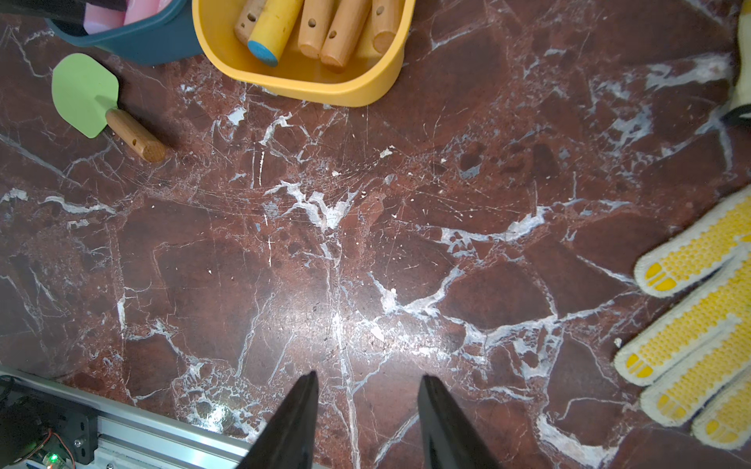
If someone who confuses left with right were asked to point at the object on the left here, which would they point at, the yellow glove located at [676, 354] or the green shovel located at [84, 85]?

The yellow glove

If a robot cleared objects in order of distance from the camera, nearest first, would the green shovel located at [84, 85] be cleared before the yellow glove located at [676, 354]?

No

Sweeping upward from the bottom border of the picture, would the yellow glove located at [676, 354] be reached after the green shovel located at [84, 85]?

No

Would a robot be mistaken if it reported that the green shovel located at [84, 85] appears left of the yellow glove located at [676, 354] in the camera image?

No

